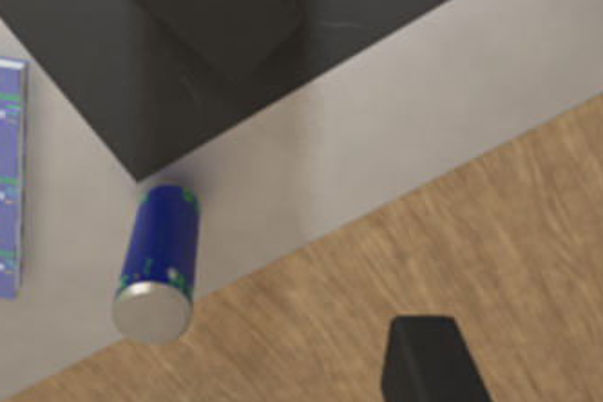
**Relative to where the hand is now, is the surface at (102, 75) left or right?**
left

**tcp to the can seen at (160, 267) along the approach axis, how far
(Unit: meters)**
0.247 meters

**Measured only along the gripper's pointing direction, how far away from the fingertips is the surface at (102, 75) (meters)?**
0.359 meters

